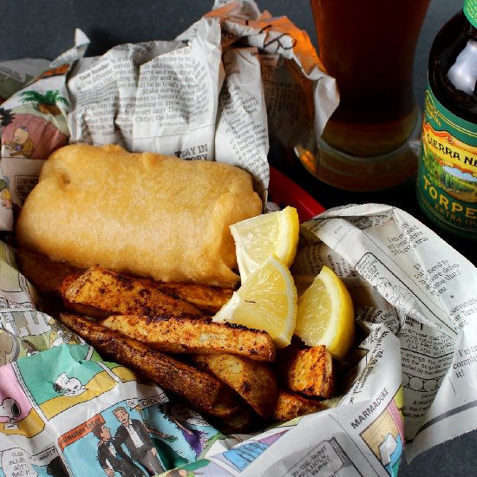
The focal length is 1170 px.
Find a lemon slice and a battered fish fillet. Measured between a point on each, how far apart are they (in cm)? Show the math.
Lemon slice: pixel (264, 302), depth ≈ 55.9 cm
Battered fish fillet: pixel (139, 213), depth ≈ 60.7 cm
Difference in the image plane ≈ 7.8 cm
Depth difference = 60.7 − 55.9 = 4.8 cm
Distance = √(difference in the image plane² + depth difference²) = √(7.8² + 4.8²) = 9.2 cm
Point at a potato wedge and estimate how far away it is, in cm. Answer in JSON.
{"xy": [159, 367], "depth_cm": 54.7}
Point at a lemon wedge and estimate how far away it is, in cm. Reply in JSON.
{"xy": [326, 315], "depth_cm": 55.9}
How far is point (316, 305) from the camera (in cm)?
56.6
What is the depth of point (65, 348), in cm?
55.5
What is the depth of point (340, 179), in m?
0.69
